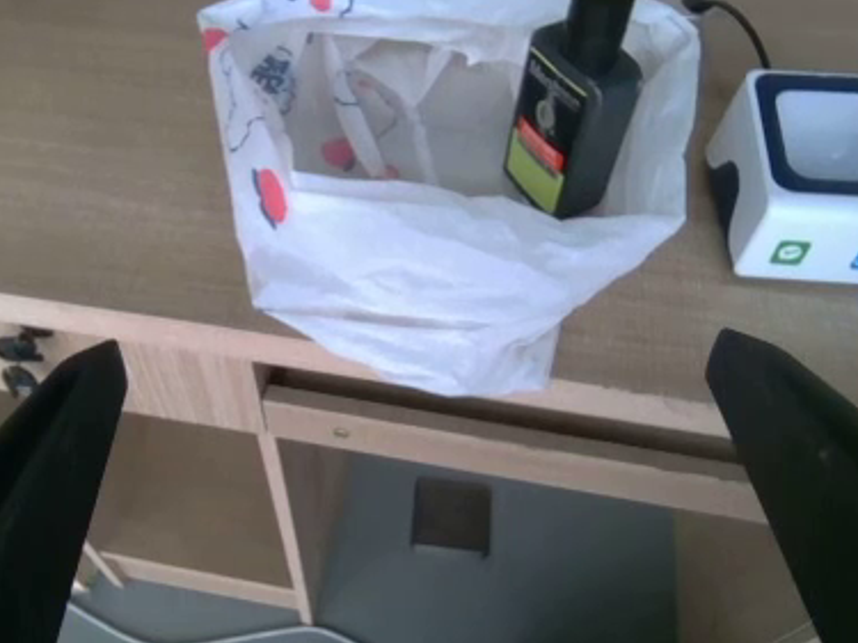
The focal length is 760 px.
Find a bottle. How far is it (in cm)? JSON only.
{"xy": [584, 78], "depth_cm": 38.5}
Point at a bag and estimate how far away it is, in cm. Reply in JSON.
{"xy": [412, 266], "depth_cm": 35.0}
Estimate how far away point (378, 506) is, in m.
1.138
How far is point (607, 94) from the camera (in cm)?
38.6
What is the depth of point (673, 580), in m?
1.066
